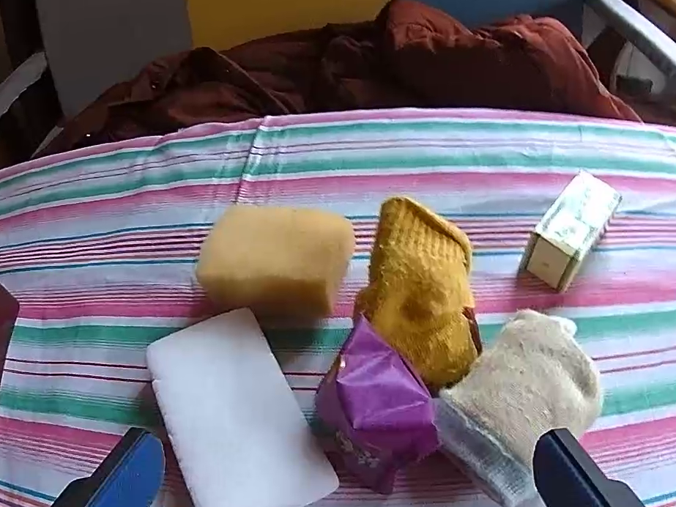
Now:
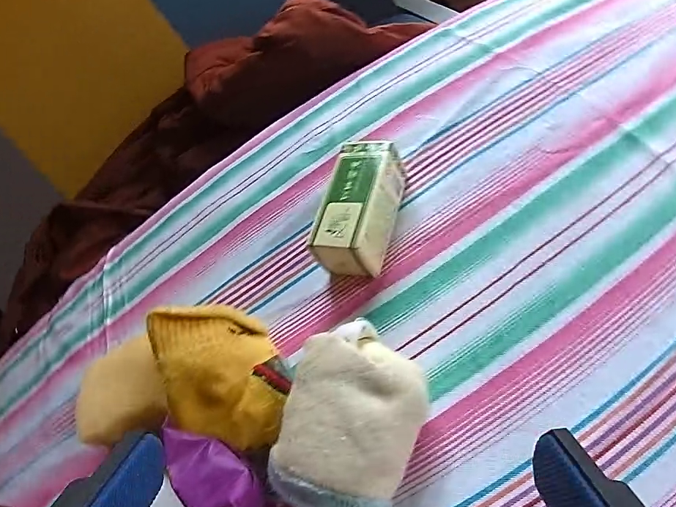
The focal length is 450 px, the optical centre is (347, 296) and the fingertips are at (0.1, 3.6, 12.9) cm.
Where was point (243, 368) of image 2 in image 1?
[458, 302]
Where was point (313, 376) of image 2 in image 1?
[531, 345]
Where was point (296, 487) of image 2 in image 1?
[478, 438]
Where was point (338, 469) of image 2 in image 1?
[531, 437]
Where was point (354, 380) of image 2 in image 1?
[568, 366]
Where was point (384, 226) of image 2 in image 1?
[586, 256]
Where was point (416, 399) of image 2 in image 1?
[596, 410]
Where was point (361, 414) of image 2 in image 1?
[566, 398]
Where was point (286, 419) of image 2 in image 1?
[481, 370]
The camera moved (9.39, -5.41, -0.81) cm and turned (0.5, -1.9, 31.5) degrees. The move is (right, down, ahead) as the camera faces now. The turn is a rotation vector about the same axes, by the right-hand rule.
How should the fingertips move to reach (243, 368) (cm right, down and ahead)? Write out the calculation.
In image 1: (458, 302)
Lens distortion: small
With the camera's turn undone = (458, 302) rotated by (-0.5, 1.9, -31.5) degrees = (461, 242)
Parallax in x = 461 − 243 = 218 px
Pixels from centre = 461 − 347 = 114 px
Depth = (focal length × move right − pixels from centre × move ahead) ÷ parallax = (450 × 9.39 − 114 × (-0.81)) ÷ 218 = (4225.5 − (-92.34)) ÷ 218 = 4317.84 ÷ 218 = 19.8 cm
Right of the camera ≈ -4.7 cm
Down from the camera ≈ 3.3 cm
From the fingertips = (right, down, depth) − fingertips = (-4.7, 3.3, 19.8) − (0.1, 3.6, 12.9) = (-4.8, -0.3, 6.9) cm
Would closing now pinch that exact spot? no
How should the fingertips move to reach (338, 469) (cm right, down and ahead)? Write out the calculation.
In image 1: (531, 437)
Lens distortion: too large to triangulate
Estimated depth ≈ 15.8 cm
Right of the camera ≈ -0.4 cm
Down from the camera ≈ 6.4 cm
From the fingertips = (right, down, depth) − fingertips = (-0.4, 6.4, 15.8) − (0.1, 3.6, 12.9) = (-0.5, 2.8, 2.9) cm
Would closing now pinch that exact spot? no
